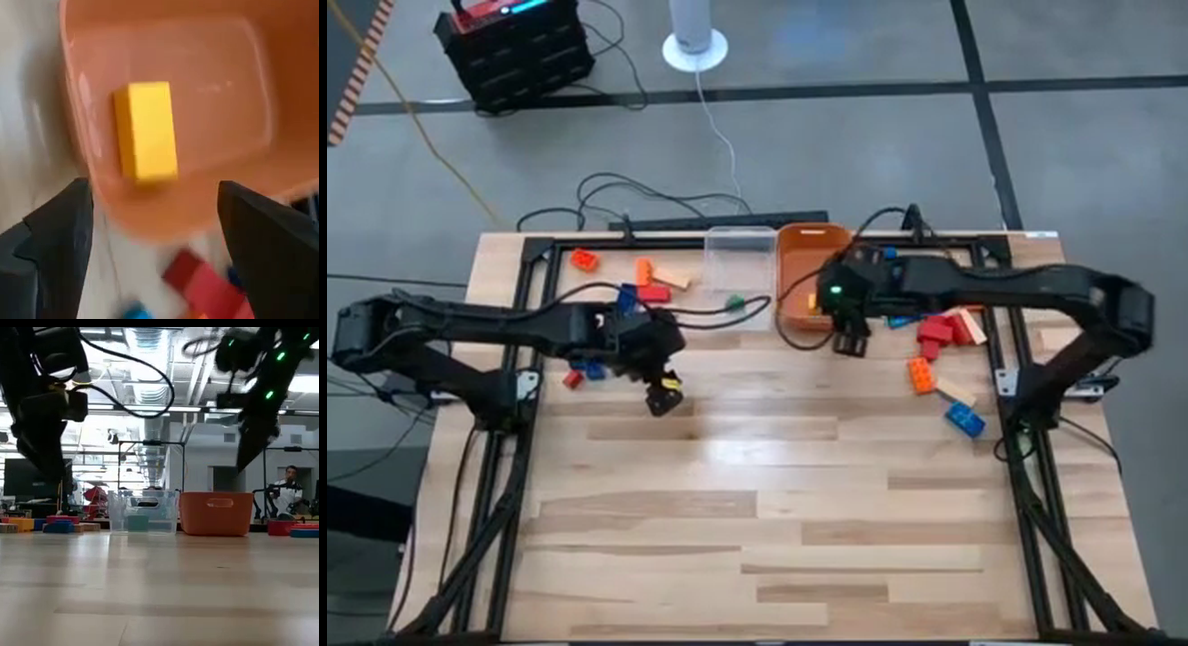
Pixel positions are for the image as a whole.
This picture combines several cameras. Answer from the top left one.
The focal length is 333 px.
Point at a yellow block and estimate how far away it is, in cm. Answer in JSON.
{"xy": [145, 129], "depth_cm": 22.0}
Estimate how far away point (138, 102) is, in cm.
21.9
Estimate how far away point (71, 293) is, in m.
0.082
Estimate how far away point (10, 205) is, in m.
0.209
